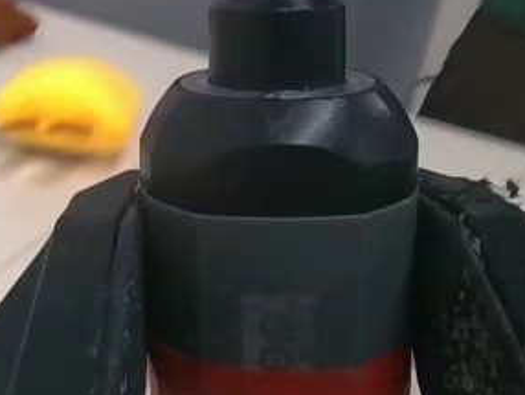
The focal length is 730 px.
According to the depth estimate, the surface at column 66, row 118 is 448 millimeters from the camera.
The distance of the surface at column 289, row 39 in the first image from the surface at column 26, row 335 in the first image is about 41 millimeters.
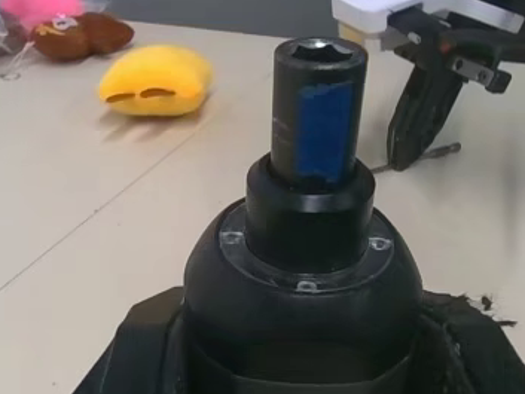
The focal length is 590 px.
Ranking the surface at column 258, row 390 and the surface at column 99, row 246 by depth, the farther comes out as the surface at column 99, row 246.
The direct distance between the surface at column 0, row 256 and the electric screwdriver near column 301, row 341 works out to 326 millimeters.
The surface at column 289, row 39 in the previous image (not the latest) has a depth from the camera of 79 millimeters.
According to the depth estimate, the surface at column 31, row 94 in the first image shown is 448 millimeters from the camera.
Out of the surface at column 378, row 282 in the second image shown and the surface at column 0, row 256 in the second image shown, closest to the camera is the surface at column 378, row 282 in the second image shown.
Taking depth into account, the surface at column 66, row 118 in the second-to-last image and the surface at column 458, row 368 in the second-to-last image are 402 millimeters apart.
